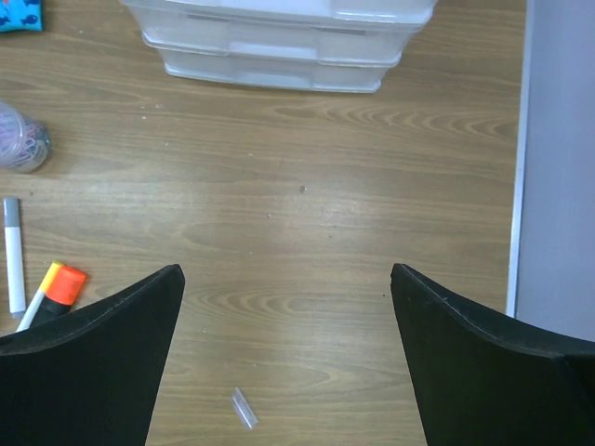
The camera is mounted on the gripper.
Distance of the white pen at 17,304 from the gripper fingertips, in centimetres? 35.9cm
